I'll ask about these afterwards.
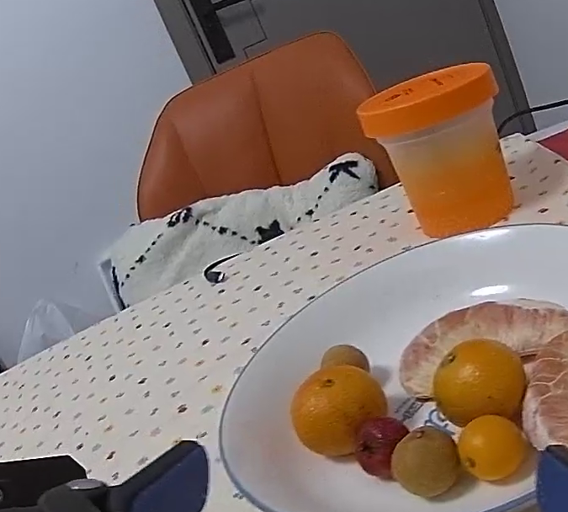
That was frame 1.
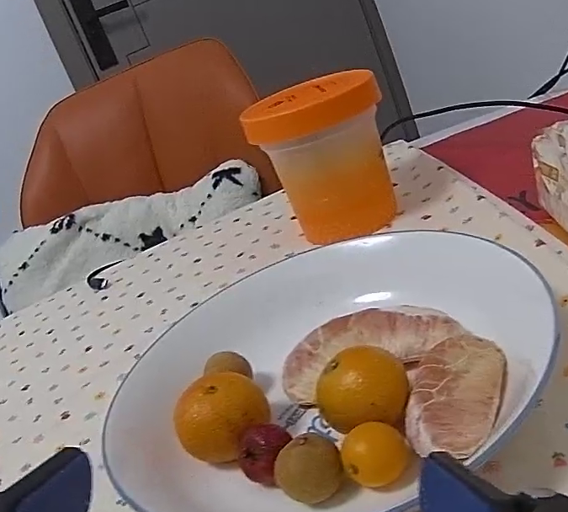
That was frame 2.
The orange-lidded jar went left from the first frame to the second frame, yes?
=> Yes
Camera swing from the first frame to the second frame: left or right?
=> Right
